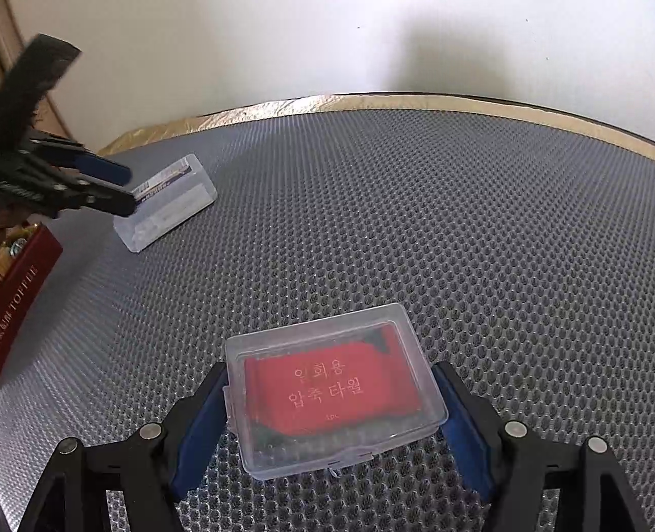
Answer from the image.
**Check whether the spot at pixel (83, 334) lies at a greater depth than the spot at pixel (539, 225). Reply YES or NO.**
YES.

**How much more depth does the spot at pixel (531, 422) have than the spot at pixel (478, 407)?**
Approx. 24 mm.

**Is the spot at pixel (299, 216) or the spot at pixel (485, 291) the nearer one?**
The spot at pixel (485, 291).

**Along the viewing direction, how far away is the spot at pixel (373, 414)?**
Approx. 91 mm.

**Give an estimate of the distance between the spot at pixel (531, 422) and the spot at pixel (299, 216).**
Approx. 188 mm.

